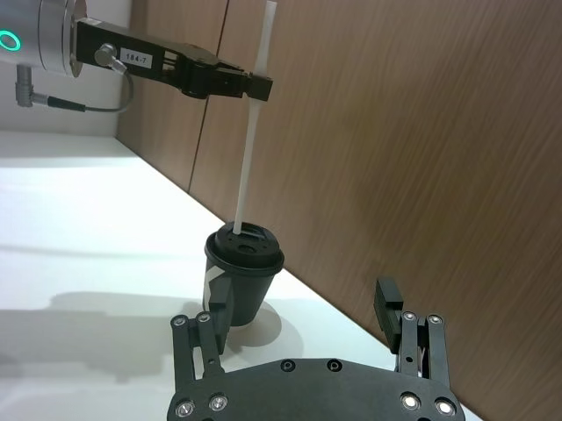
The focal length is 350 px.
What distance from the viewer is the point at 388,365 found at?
0.429 m

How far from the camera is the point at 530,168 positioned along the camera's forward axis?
33.6 centimetres

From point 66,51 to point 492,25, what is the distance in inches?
15.11

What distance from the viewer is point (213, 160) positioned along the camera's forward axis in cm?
66.6

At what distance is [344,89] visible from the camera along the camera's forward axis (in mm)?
463

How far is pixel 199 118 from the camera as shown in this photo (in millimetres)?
681

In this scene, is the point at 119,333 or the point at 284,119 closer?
the point at 119,333

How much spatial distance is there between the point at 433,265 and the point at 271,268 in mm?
197

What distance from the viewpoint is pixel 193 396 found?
107 mm

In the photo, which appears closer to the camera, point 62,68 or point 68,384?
point 62,68

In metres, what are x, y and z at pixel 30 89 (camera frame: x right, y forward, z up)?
(-0.184, 0.249, 0.089)

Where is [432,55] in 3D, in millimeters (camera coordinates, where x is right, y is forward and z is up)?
(169, 386, 175)

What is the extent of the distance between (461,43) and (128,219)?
52.3cm

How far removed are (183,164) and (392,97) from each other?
46.8 cm

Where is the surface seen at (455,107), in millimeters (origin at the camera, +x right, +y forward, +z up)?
(189, 376, 113)

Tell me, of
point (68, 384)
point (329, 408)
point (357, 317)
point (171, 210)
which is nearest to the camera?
point (329, 408)

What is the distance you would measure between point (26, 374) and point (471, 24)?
0.539m

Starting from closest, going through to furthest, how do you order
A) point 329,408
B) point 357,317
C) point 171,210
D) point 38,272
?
point 329,408, point 38,272, point 357,317, point 171,210

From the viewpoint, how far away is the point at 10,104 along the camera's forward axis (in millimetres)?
758

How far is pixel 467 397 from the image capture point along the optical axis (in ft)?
1.313

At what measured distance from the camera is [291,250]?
558 millimetres

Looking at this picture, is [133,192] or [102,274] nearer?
[102,274]

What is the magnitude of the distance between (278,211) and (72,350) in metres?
0.338
